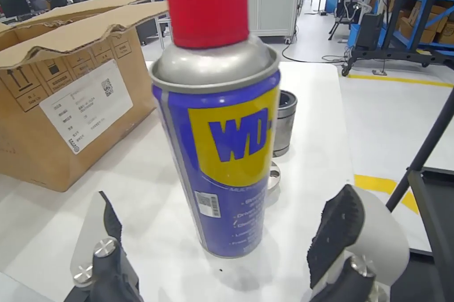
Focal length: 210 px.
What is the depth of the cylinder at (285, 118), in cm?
25.9
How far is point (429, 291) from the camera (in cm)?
62.6
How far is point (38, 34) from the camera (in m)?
0.373
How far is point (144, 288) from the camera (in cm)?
18.4
